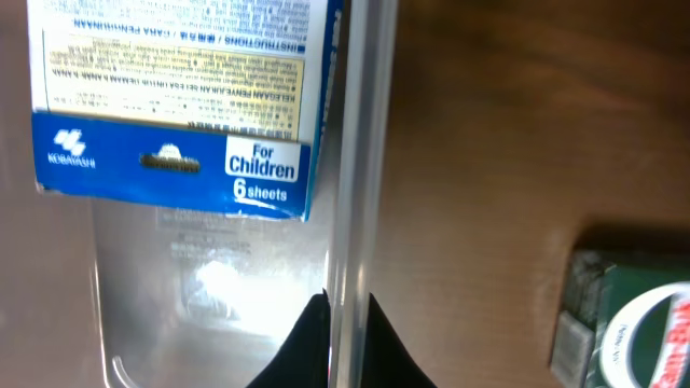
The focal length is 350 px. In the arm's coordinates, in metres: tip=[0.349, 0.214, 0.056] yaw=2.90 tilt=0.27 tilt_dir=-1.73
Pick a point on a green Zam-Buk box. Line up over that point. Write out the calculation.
Green Zam-Buk box: at (621, 341)
Going straight down, the gripper lands at: (345, 244)
Offset right in the picture: about 0.112 m
Offset up in the picture: about -0.031 m
Picture right, in the arm's axes = (cos(yaw), sin(yaw)) = (cos(2.90), sin(2.90)) = (-0.971, 0.239)
Picture up, in the arm's axes = (-sin(yaw), cos(yaw)) = (-0.239, -0.971)
Move = offset right * picture right + offset up * picture up = 0.112 * (-0.971, 0.239) + (-0.031) * (-0.239, -0.971) = (-0.101, 0.057) m
Target = tip + move = (0.349, 0.214) + (-0.101, 0.057) = (0.248, 0.271) m
Distance to move = sqrt((-0.101)^2 + 0.057^2) = 0.116 m
Lined up before the move (within 0.02 m)? 0.116 >= 0.02, so no
